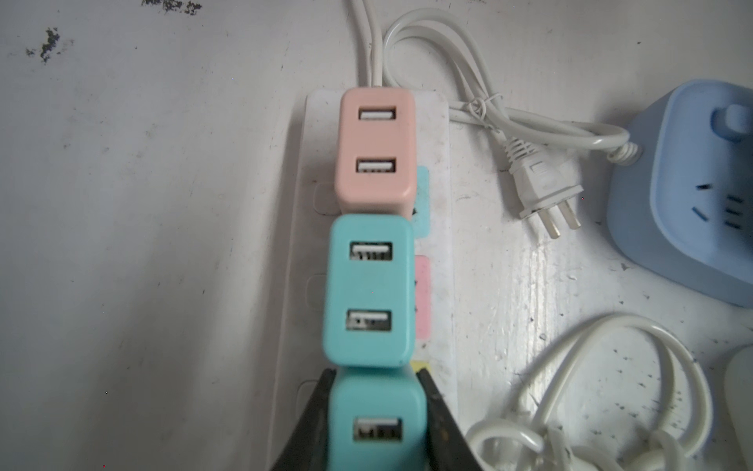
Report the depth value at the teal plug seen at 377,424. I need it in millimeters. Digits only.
67
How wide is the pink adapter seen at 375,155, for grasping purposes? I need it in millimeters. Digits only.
25
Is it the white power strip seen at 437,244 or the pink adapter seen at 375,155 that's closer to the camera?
pink adapter
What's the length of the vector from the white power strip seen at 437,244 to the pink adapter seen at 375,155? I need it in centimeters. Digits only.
5.7
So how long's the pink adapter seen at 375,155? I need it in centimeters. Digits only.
4.1
